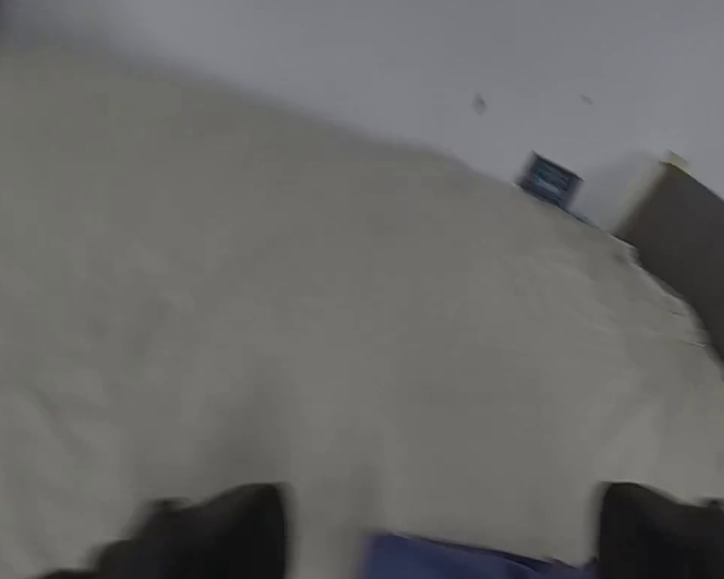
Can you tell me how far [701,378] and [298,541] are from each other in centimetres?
74.0

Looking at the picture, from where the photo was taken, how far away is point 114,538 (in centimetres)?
20.3

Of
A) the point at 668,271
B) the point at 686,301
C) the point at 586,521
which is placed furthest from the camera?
the point at 668,271

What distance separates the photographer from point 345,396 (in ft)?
1.18

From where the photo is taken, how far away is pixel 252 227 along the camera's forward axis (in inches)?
19.53

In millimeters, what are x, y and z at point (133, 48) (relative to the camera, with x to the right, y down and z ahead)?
(-659, -647, 960)

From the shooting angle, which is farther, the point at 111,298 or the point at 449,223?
the point at 449,223

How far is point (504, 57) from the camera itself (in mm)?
956

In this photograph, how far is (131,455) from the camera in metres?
0.25

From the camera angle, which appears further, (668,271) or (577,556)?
(668,271)

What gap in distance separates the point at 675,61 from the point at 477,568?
1.35m

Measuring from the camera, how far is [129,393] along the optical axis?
0.28 metres

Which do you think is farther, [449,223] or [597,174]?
[597,174]

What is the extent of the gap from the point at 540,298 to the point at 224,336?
47.8 cm

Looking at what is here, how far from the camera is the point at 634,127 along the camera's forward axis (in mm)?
1021

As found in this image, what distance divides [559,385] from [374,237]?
31.2cm

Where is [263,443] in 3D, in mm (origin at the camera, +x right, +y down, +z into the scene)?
(-76, 112, 298)

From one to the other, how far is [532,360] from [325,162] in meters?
0.48

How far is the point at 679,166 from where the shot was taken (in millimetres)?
969

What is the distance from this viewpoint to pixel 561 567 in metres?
0.27

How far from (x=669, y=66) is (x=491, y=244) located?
0.89 meters

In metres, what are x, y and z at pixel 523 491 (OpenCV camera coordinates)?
(0.141, 0.187, 0.339)

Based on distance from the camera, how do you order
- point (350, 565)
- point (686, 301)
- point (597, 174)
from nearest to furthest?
1. point (350, 565)
2. point (686, 301)
3. point (597, 174)
